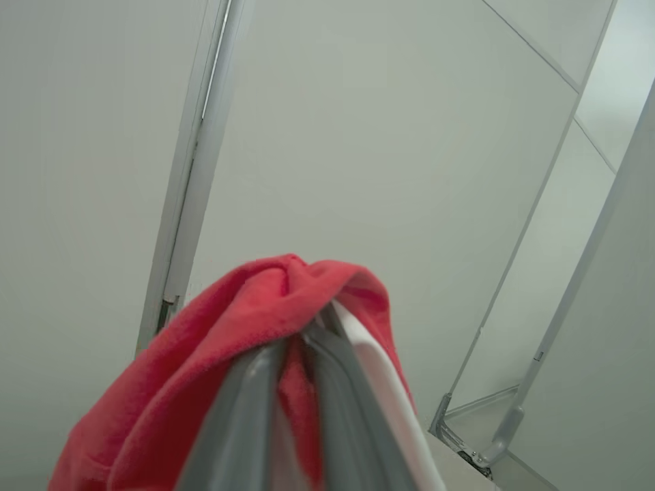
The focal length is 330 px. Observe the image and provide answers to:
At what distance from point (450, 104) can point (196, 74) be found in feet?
1.991

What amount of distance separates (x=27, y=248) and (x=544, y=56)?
1.339 meters

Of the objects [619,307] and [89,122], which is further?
[619,307]

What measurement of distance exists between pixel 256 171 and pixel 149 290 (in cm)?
29.2

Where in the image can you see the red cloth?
[245, 327]

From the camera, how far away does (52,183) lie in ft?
1.455

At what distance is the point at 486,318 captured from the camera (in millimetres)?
1194

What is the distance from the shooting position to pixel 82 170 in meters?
0.463

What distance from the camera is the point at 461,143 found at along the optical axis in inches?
35.64

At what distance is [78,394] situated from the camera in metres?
0.536

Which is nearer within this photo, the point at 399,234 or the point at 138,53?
the point at 138,53

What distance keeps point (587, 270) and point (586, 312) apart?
4.94 inches

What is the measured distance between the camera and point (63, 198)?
456 millimetres

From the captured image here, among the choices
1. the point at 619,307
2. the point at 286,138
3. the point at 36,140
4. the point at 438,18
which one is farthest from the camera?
the point at 619,307

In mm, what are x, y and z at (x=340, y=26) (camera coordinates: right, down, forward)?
(23, -411, 636)

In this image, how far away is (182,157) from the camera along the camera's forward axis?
0.545m

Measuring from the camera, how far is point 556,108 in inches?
43.83

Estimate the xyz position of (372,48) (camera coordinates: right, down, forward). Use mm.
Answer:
(89, -397, 687)
